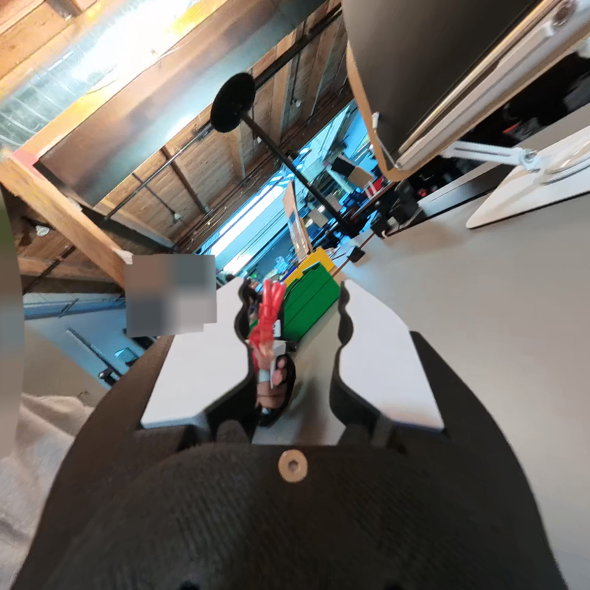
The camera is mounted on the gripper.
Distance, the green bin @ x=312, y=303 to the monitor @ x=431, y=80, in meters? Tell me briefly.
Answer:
About 0.44 metres, straight-line.
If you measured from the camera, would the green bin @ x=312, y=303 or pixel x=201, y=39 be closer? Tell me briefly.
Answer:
Going with the green bin @ x=312, y=303.
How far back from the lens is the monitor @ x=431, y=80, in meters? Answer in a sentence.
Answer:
The monitor @ x=431, y=80 sits about 0.27 metres away.
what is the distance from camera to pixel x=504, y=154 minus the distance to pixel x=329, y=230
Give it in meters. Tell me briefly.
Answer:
Something like -4.06 metres.
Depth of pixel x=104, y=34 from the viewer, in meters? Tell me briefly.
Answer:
1.55 metres, roughly.
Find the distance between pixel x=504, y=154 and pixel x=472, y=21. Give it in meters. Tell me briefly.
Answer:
About 0.19 metres, straight-line.
